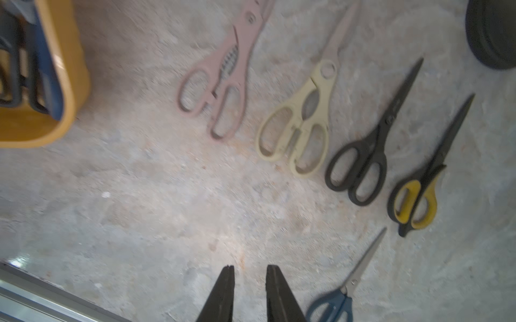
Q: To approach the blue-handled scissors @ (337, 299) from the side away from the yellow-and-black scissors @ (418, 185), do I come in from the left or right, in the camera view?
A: left
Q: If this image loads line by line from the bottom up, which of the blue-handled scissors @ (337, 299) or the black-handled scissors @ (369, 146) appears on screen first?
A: the blue-handled scissors
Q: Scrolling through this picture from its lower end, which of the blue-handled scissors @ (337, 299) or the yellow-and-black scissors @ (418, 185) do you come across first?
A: the blue-handled scissors
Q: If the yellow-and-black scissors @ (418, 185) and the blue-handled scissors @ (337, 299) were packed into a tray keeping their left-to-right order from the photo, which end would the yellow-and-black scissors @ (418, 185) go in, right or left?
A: right
